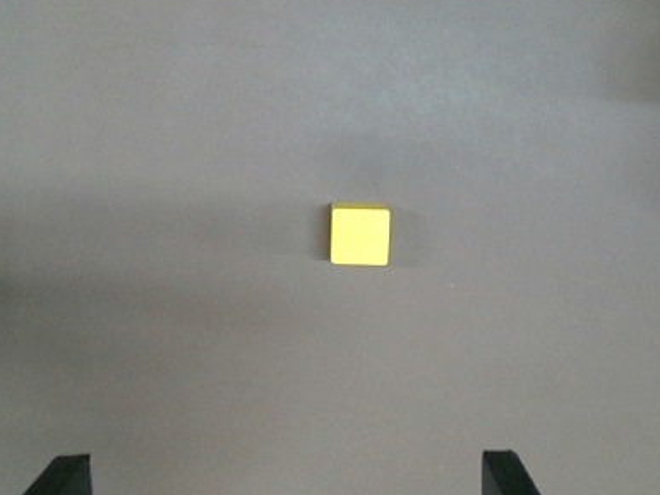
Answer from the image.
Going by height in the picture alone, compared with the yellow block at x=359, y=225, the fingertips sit lower.
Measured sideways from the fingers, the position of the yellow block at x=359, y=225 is 39 mm to the right.
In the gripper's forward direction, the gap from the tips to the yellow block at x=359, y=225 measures 421 mm.
